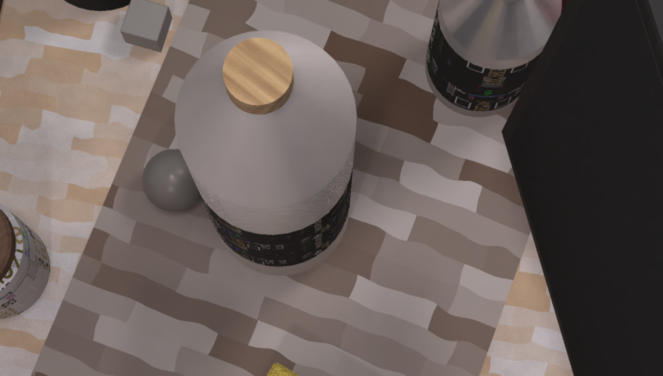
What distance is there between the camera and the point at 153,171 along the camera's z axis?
868 millimetres

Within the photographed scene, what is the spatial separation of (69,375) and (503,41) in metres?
0.343

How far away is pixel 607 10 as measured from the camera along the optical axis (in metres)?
0.512

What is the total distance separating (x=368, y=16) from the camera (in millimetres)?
927

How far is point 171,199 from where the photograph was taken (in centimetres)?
86.7

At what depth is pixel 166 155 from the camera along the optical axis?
0.871m

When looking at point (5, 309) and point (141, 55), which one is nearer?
point (5, 309)

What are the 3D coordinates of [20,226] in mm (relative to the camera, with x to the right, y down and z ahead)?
(-182, 23, 816)

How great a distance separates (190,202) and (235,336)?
0.090m

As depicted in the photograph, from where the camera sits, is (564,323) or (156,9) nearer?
(564,323)

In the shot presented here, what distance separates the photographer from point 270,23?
92.5cm

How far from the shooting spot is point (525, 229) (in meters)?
0.898

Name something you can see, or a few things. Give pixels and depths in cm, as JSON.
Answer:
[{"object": "ball", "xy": [170, 182], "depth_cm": 86.3}]

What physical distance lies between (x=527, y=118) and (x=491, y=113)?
20.7 centimetres

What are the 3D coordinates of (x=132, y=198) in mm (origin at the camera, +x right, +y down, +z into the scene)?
(-129, 7, 901)

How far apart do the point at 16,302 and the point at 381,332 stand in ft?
0.746

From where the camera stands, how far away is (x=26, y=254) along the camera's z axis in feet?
2.681

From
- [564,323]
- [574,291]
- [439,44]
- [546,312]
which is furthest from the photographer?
[546,312]
